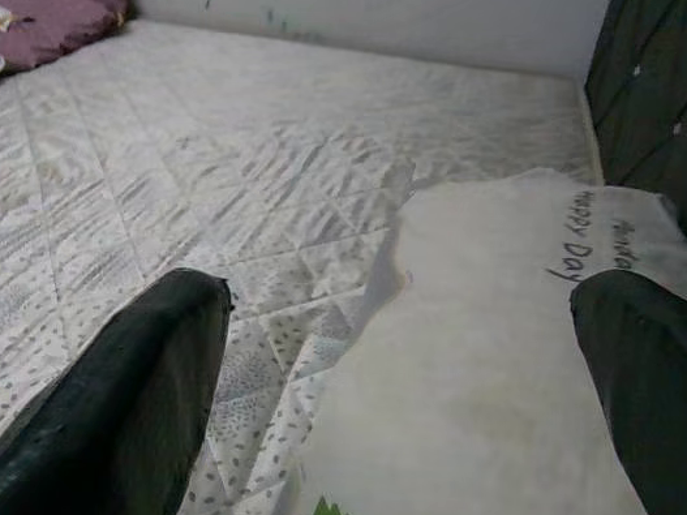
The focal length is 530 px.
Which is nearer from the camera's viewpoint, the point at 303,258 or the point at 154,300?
the point at 154,300

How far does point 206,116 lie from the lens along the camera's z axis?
1049mm

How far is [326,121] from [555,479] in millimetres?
864

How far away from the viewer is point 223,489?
458 millimetres

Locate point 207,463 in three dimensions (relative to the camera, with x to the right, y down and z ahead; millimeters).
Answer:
(-120, 182, 475)

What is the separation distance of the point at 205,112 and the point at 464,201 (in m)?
0.679

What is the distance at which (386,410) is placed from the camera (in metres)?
0.360

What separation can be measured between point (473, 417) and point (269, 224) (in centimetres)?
49.7

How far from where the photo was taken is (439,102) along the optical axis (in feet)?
3.747

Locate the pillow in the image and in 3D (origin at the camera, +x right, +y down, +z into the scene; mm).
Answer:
[507,406], at (101, 92, 326)

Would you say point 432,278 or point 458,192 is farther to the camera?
point 458,192

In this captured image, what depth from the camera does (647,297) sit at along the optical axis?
0.084 meters

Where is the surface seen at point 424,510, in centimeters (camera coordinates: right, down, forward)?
(4.5, 14.0, 29.4)

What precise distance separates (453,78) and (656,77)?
58.5cm

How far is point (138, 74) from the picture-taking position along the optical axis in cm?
121.0

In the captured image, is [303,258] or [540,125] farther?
[540,125]

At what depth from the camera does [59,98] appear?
1095 millimetres

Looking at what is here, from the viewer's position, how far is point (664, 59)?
712mm
